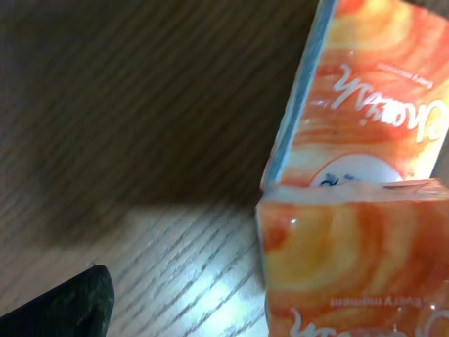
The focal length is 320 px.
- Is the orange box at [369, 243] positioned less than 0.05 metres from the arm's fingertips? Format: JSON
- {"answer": true}
